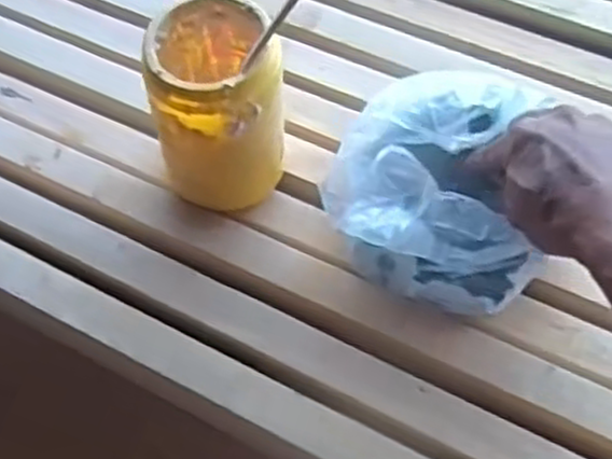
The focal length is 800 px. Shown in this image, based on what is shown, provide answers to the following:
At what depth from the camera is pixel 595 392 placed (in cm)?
54.9

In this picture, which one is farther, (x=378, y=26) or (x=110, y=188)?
(x=378, y=26)

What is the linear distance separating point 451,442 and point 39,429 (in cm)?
33.4

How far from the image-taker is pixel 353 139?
1.866 feet

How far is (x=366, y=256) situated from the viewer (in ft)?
1.95

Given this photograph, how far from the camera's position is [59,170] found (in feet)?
2.09

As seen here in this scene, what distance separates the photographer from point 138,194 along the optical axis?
63.7cm

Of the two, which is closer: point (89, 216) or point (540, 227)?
point (540, 227)

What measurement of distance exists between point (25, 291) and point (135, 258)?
0.281 feet

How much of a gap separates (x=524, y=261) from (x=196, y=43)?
0.28 metres

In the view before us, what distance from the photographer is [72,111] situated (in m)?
0.69

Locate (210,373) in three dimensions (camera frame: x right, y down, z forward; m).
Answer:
(-0.067, 0.102, 0.563)

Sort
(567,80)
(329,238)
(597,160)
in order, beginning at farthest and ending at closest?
(567,80) > (329,238) > (597,160)

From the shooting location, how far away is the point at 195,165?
22.18 inches

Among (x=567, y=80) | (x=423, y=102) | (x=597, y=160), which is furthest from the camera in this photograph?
(x=567, y=80)

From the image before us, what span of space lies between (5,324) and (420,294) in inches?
13.62

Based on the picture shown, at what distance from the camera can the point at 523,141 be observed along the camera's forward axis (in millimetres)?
514

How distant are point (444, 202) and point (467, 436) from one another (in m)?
0.15

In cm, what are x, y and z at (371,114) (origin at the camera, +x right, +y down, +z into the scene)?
(4.5, -8.0, 57.0)

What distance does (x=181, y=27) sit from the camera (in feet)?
1.87

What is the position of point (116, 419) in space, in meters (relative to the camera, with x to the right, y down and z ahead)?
(-0.156, 0.157, 0.650)

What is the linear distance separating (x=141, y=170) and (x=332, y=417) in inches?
10.16

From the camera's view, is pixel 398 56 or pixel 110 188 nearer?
pixel 110 188
